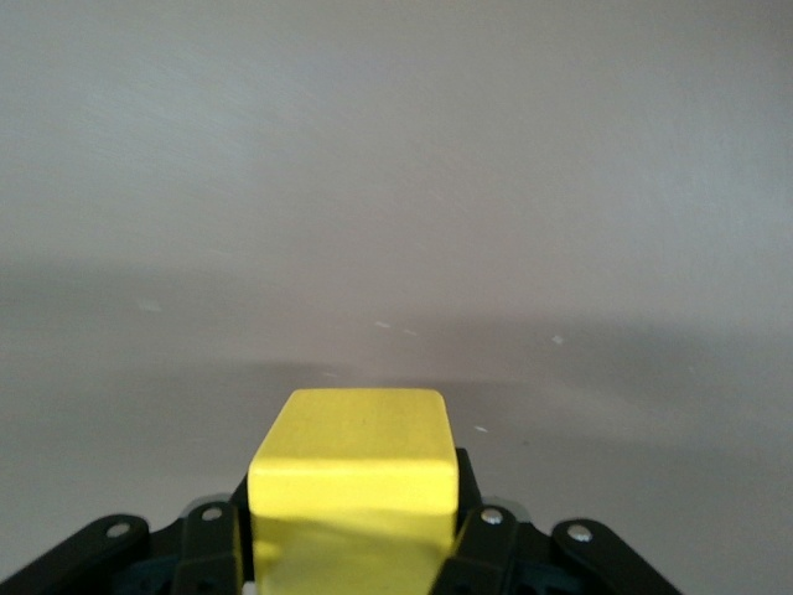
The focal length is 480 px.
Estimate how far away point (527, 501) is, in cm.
23.4
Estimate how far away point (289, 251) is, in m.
0.220
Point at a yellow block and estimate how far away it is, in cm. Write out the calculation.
Position in the image: (353, 470)
Endpoints: (249, 492), (456, 492)
Size in the image = 456 − 249 = 207 px
Physical size ≈ 4.8 cm
Depth = focal length × physical size / size in the image = 480 × 4.8 / 207 = 11.1 cm
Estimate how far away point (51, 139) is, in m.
0.216
